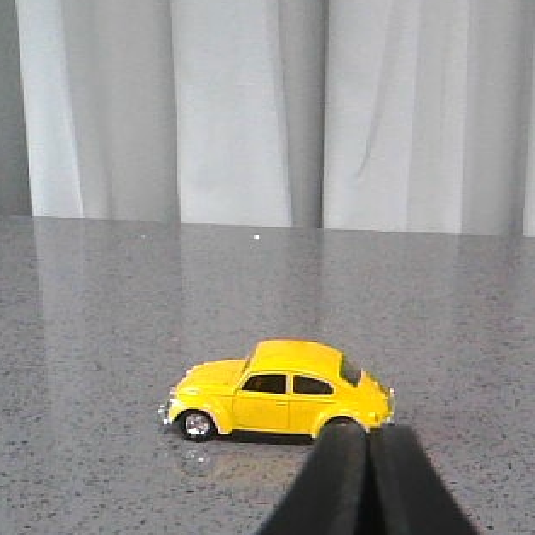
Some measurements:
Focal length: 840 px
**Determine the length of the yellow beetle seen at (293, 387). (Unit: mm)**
about 101 mm

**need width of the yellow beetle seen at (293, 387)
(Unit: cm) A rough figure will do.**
about 4 cm

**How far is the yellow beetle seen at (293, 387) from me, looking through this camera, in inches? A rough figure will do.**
about 15 in

